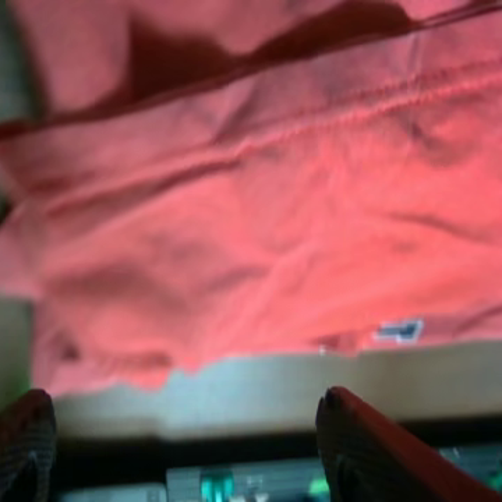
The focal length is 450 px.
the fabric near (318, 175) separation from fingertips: 8 centimetres.
